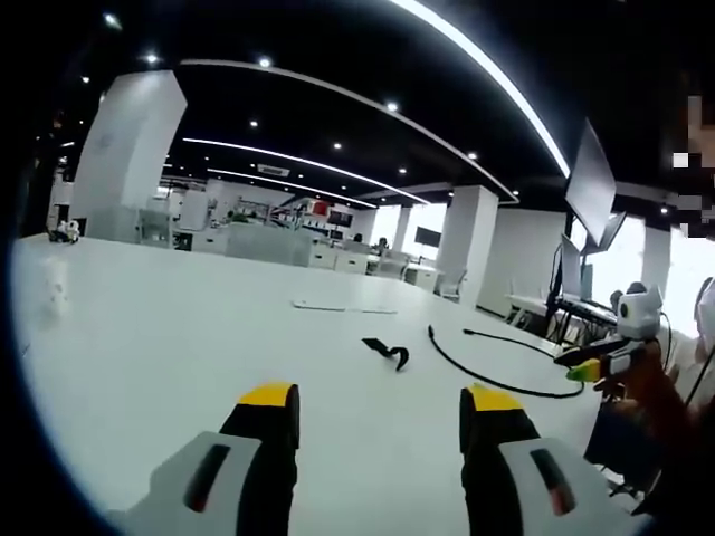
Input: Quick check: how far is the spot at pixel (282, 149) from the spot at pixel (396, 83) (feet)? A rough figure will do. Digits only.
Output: 11
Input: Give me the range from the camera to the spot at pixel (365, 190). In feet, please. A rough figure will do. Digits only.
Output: 21
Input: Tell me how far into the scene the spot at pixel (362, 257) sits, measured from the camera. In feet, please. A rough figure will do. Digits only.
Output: 10
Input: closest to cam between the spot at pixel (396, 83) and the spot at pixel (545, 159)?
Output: spot at pixel (396, 83)
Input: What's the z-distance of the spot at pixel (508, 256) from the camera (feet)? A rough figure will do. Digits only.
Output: 16
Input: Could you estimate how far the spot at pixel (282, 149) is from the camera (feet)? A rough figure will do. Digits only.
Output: 15
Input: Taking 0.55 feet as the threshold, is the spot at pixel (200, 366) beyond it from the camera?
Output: Yes.
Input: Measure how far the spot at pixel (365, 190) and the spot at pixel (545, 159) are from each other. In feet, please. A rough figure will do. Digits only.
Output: 16
